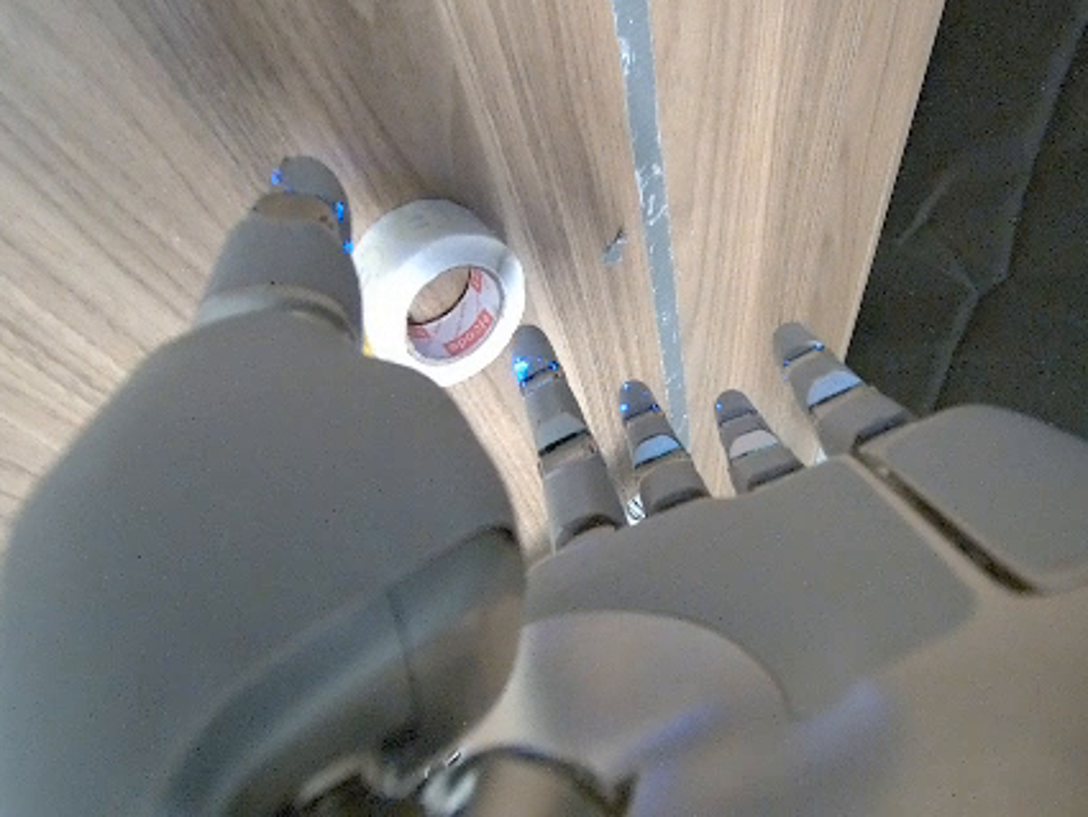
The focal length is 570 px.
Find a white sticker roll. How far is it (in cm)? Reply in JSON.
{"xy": [428, 239], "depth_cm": 21.0}
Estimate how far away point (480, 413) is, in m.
0.315
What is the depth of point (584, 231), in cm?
28.9
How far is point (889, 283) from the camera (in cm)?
59.1
